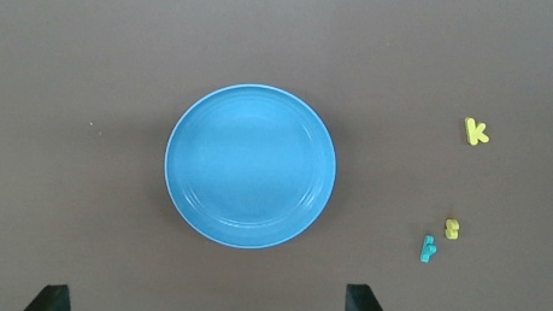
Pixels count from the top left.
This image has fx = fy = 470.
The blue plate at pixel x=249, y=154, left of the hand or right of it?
Right
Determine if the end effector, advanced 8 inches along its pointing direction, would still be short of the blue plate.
Yep
